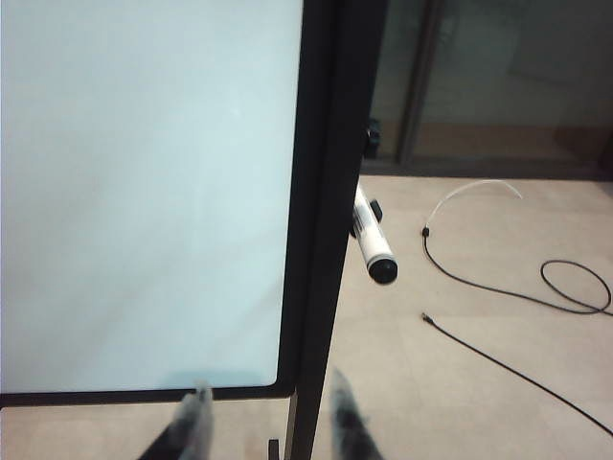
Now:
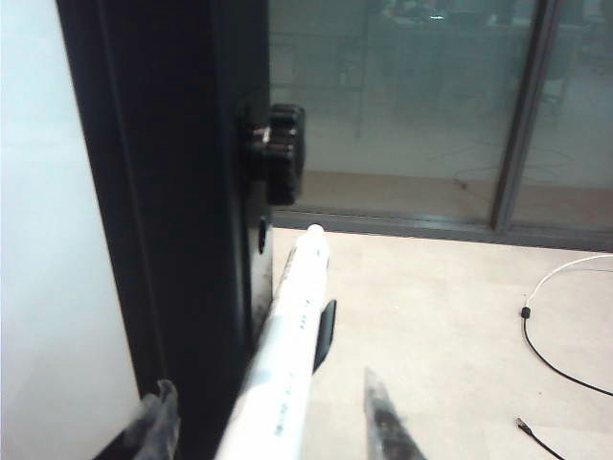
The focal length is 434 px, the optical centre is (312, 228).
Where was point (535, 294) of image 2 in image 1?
[433, 217]
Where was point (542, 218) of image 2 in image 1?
[437, 151]
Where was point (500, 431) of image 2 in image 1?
[410, 324]
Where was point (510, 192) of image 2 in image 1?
[412, 129]
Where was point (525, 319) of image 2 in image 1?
[425, 237]
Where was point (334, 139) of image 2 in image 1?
hidden
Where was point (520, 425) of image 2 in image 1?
[424, 318]
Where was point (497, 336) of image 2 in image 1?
[404, 253]
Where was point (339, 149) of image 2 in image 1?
hidden
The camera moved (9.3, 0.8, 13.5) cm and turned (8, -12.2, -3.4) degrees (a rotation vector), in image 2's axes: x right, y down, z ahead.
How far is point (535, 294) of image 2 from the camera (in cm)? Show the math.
Same point in image 1: (433, 217)
Lens distortion: small
Without the rotation = (433, 217) rotated by (-8, 12.2, 3.4) degrees = (541, 291)
Disparity in x = 541 − 535 = 6 px, too small to triangulate
Depth ≈ 153.9 cm
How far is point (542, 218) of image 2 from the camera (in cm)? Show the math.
Same point in image 1: (437, 151)
Lens distortion: small
Without the rotation = (437, 151) rotated by (-8, 12.2, 3.4) degrees = (546, 219)
Disparity in x = 546 − 542 = 4 px, too small to triangulate
Depth ≈ 178.1 cm
